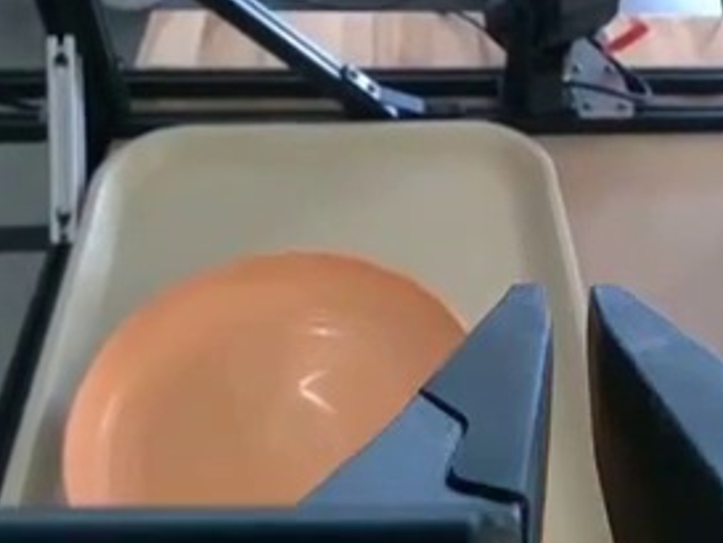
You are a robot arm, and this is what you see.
1. please estimate depth for the surface at (427, 43)
Give it in cm. A rough figure will do.
83 cm
2. how far away is the surface at (284, 290) from the camera in this shot
Give it in cm. A rough figure will do.
61 cm
3. As seen in the photo, which lies farther from the camera: the surface at (56, 115) or the surface at (692, 38)?
the surface at (692, 38)
4. Who's closer to the camera, the surface at (56, 144) or the surface at (435, 30)?
the surface at (56, 144)
5. Range to the surface at (719, 165), in cm? A rough figure will do.
72 cm
